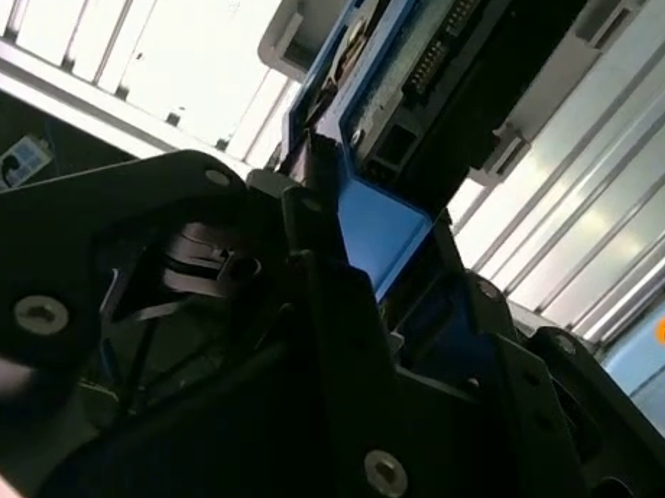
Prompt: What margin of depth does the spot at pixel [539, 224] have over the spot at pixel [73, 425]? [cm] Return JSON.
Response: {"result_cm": 41.0}

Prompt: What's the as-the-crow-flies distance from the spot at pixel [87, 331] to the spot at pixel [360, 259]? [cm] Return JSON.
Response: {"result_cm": 7.1}

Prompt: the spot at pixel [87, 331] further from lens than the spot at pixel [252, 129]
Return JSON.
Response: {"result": false}

